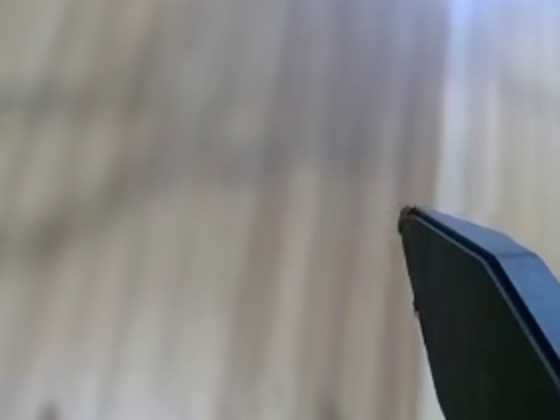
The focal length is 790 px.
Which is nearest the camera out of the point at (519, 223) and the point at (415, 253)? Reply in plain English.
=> Looking at the point at (519, 223) and the point at (415, 253), the camera sits closer to the point at (415, 253).
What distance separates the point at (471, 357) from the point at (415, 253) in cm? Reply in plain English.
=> The distance of the point at (471, 357) from the point at (415, 253) is about 2.3 cm.
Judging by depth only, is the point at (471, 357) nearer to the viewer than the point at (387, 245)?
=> yes
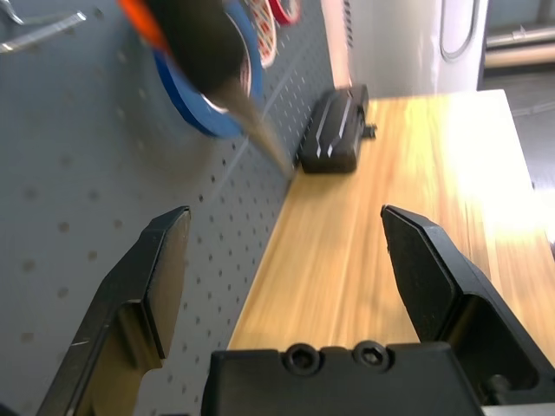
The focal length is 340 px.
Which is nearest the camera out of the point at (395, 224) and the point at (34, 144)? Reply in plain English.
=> Looking at the point at (395, 224) and the point at (34, 144), the camera sits closer to the point at (395, 224).
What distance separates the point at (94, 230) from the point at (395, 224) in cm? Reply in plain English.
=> The distance of the point at (94, 230) from the point at (395, 224) is about 16.0 cm.
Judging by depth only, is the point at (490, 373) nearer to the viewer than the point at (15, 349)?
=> yes
